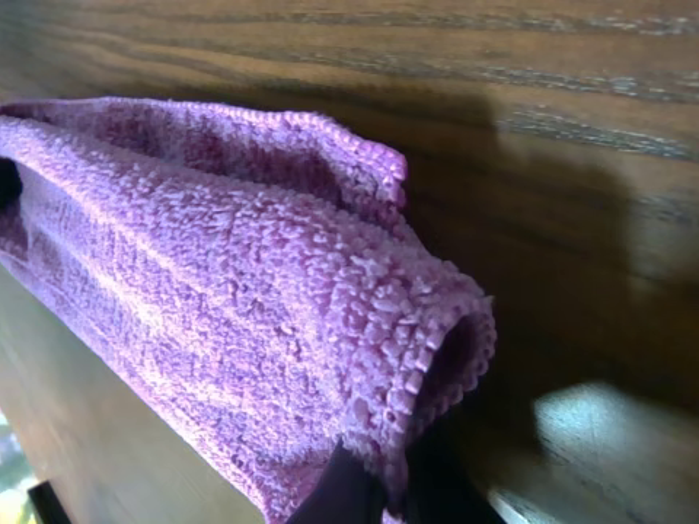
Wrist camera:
What's the length of the vector from pixel (42, 79) to pixel (456, 172) (m)? Roughly is fine. Digits only.
0.22
Give the depth of pixel (456, 409) relative to the camera. Measure in m. Roughly is fine. Digits only.
0.09
Is the camera more than 0.2 m away from pixel (456, 172)? (Y/N)
N
distance camera pixel (533, 211)
Measure in m. Roughly is fine. Digits only.
0.07
Farther one, pixel (465, 379) or pixel (42, 79)?
pixel (42, 79)
What depth would a depth sensor at the camera report for pixel (577, 265) (m)? Roughly is fine. Digits only.
0.06
Distance, pixel (465, 379) to pixel (350, 192) (m)? Roughly is fine. Digits only.
0.04
Could you estimate how far pixel (350, 192) is from the camera (m)? Roughly is fine. Digits only.
0.09
